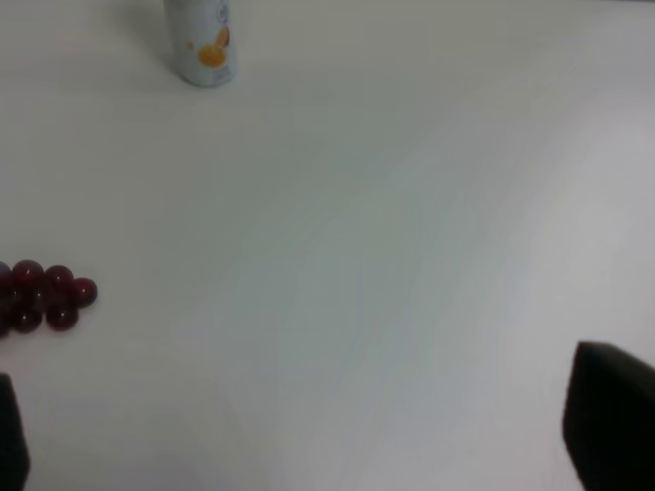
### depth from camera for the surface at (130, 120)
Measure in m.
0.517 m

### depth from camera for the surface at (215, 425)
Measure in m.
0.370 m

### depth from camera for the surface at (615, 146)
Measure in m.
0.498 m

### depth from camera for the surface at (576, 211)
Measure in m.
0.462 m

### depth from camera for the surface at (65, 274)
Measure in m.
0.411 m

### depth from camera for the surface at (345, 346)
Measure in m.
0.400 m

